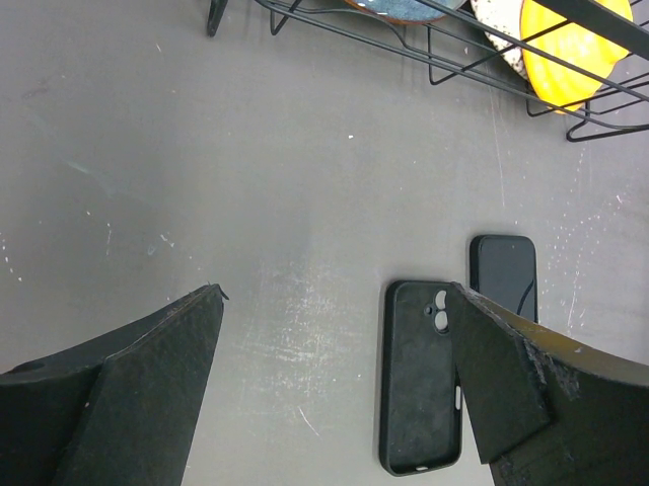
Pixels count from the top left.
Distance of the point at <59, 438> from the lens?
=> About 64 millimeters
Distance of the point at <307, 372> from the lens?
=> About 284 millimeters
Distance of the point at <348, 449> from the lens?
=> About 295 millimeters
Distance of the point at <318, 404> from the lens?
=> About 286 millimeters
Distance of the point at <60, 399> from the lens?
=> About 63 millimeters
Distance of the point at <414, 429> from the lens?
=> About 319 millimeters
